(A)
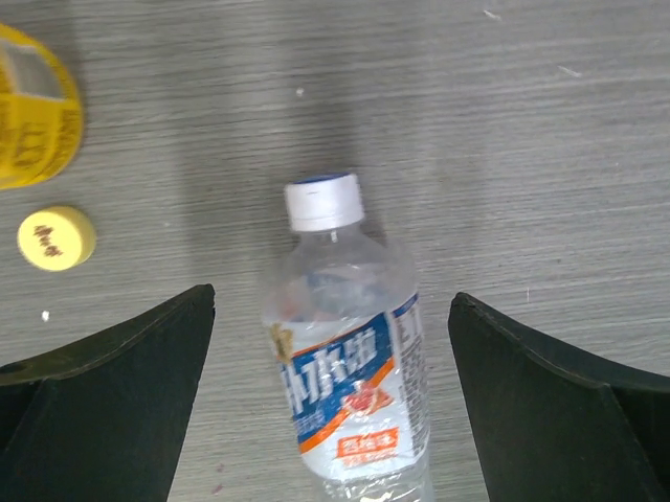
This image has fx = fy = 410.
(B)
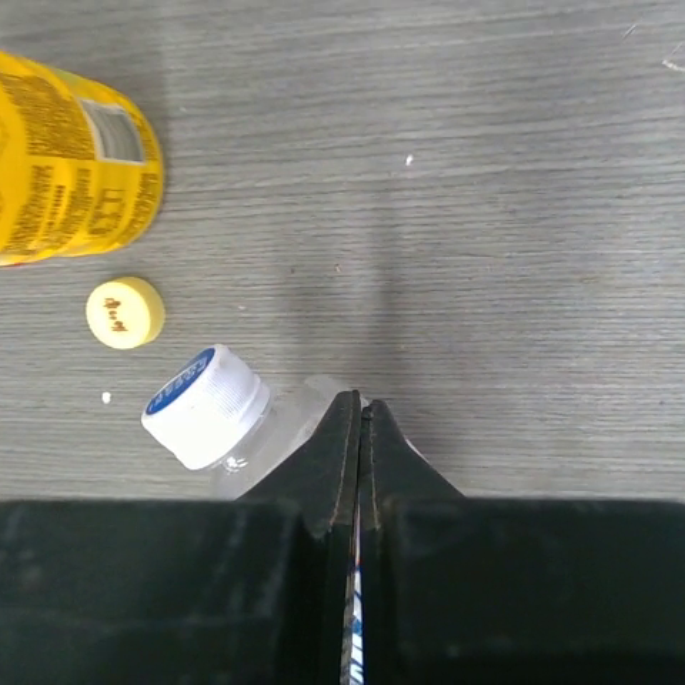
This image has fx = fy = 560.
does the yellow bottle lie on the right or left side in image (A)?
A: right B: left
B
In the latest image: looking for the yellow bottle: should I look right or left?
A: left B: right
A
